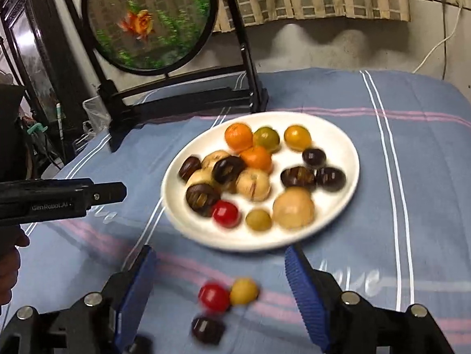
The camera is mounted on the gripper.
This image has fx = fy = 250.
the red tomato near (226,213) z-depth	27.1 cm
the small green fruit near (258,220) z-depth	25.7 cm
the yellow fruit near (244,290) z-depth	21.2 cm
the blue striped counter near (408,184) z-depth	23.9 cm
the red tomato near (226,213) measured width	3.4 cm
